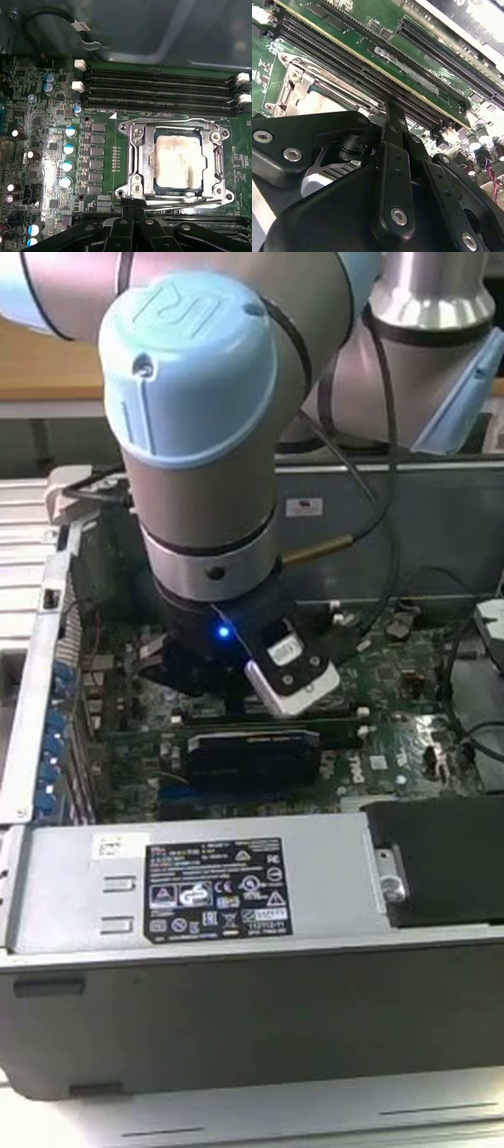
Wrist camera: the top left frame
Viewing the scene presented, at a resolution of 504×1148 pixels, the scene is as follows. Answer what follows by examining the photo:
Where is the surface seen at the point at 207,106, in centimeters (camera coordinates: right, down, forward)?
(7.8, -1.9, 20.0)

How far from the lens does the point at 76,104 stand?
0.185 m

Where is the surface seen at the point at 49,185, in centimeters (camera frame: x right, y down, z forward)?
(-6.3, 5.0, 17.0)

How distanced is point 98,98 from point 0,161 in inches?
3.76

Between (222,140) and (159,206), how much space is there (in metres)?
0.085

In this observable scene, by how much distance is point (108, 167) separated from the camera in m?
0.179

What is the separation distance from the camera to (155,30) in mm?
164

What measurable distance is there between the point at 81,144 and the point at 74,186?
3.6cm

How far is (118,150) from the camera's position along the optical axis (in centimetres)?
18.3

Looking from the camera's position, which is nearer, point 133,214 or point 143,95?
point 133,214

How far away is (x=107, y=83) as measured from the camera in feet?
0.633

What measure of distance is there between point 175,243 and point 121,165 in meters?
0.099

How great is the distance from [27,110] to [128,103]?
9.1 cm

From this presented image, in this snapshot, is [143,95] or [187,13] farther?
[143,95]

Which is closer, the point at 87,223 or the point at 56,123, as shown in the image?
the point at 87,223

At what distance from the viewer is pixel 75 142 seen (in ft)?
0.591

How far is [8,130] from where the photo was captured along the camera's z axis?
0.579ft

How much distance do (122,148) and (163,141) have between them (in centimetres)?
3.6

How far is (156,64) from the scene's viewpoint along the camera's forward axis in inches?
8.11

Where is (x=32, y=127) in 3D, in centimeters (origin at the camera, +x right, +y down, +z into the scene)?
(-8.2, 0.1, 17.9)

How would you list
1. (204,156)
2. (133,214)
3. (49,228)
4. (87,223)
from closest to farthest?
(87,223) → (133,214) → (49,228) → (204,156)

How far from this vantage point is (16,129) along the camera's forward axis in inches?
6.98

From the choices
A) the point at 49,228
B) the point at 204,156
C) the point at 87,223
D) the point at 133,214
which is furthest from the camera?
the point at 204,156
